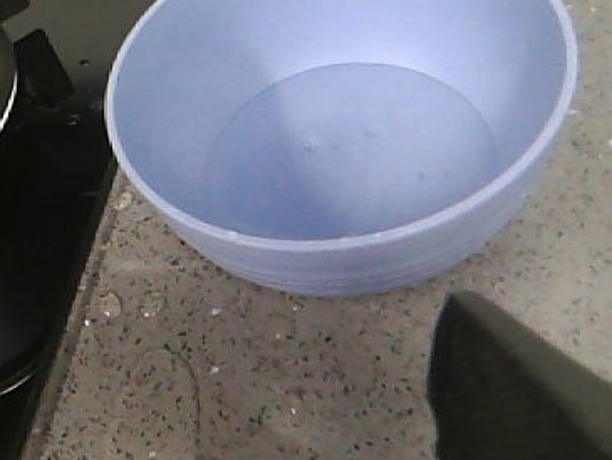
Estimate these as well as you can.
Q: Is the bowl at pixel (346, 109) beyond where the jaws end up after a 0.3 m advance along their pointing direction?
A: No.
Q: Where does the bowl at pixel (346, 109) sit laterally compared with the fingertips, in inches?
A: Right: 2.5 in.
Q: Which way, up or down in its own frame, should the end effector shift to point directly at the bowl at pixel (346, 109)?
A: Down.
